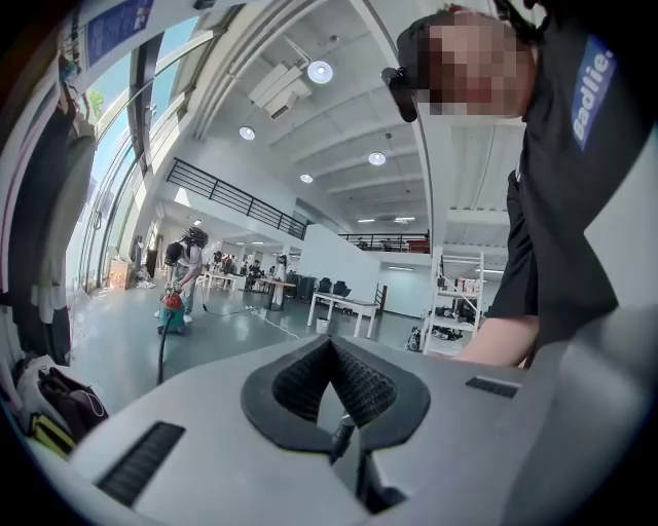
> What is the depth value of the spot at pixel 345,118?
around 4.08 m
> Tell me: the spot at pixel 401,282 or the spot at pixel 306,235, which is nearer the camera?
the spot at pixel 401,282
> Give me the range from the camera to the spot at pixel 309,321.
around 3.21 m
